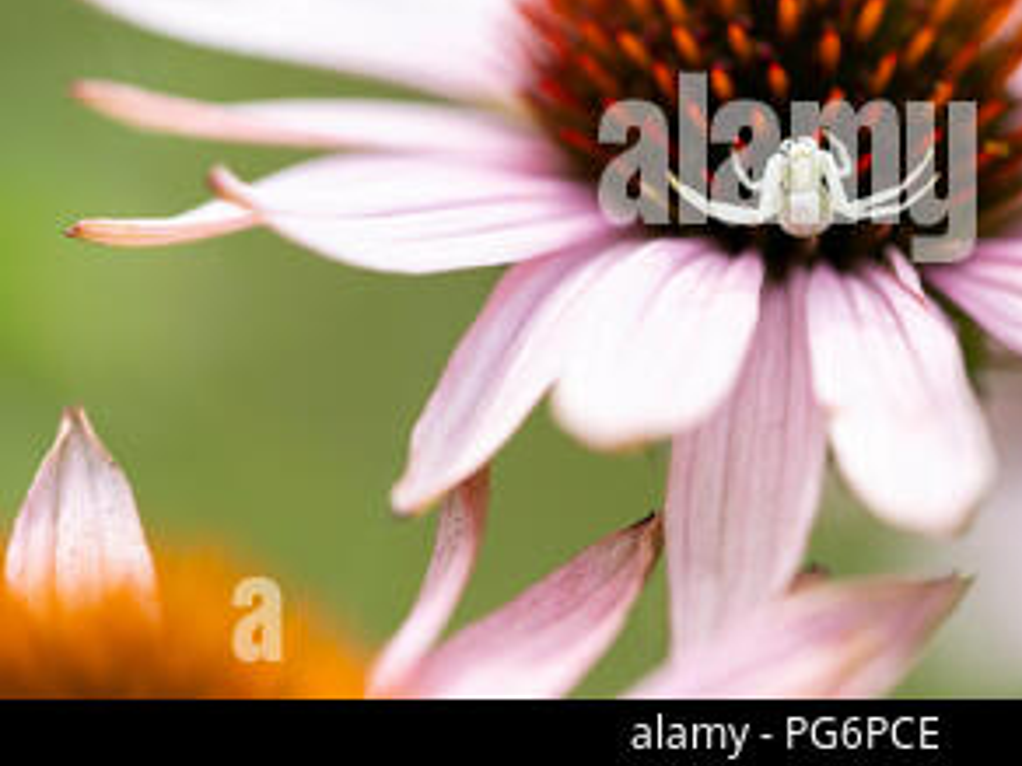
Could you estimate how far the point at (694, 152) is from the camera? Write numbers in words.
Sixteen centimetres
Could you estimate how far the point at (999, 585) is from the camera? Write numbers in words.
Twenty centimetres
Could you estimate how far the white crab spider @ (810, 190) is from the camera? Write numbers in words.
Fifteen centimetres
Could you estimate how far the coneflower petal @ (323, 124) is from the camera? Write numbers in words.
Sixteen centimetres
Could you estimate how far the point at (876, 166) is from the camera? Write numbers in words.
Fifteen centimetres
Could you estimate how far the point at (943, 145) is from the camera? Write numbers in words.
Sixteen centimetres
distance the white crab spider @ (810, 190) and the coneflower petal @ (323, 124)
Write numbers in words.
Three centimetres
